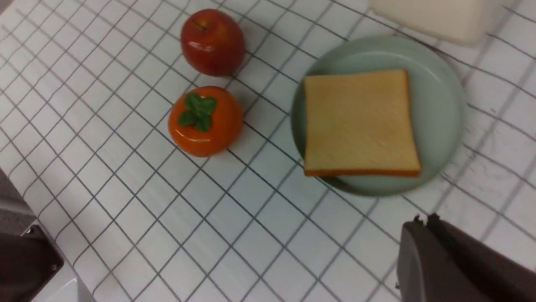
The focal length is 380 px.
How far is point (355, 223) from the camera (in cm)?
40.7
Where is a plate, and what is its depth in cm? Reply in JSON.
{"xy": [373, 53], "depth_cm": 46.2}
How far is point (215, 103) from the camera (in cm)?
43.6
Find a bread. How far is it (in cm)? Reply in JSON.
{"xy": [360, 144], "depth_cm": 40.0}
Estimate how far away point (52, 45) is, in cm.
65.7
